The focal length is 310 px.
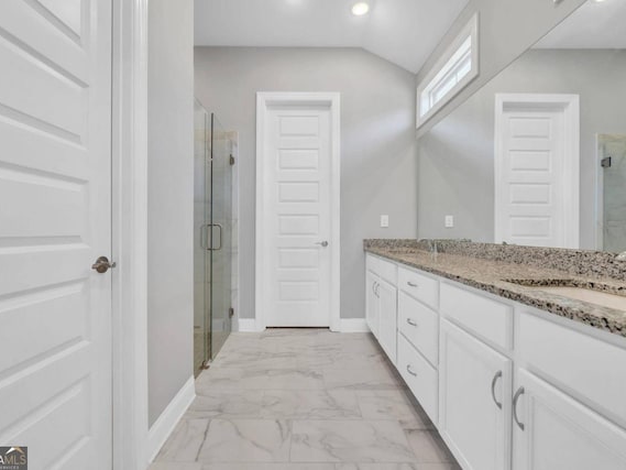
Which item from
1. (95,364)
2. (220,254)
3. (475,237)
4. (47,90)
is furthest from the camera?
(220,254)

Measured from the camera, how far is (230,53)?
3136 mm

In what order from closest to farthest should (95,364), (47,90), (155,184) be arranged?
(47,90) → (95,364) → (155,184)

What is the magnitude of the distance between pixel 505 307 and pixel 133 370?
1368mm

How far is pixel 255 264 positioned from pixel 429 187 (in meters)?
1.84

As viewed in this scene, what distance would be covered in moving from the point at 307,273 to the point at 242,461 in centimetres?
199

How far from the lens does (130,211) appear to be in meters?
1.22

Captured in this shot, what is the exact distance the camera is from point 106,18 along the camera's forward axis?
1.17 metres

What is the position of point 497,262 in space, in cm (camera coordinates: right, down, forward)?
(110, 16, 186)

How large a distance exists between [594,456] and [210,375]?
2066mm

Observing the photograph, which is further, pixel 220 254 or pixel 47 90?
pixel 220 254

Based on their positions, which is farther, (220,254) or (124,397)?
(220,254)

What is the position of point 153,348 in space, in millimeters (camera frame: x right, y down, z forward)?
(-730, 518, 1410)

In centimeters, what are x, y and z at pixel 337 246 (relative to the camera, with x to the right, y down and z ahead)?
(25, 11, 315)

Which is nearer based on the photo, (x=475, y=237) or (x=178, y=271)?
(x=178, y=271)

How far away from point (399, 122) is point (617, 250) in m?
2.38

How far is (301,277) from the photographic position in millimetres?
3247

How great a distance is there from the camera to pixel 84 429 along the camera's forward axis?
3.53ft

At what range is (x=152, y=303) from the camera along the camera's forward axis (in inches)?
54.9

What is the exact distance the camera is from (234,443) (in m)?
1.49

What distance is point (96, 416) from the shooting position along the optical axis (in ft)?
3.69

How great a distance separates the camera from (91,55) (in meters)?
1.10

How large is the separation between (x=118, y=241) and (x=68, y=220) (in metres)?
0.22
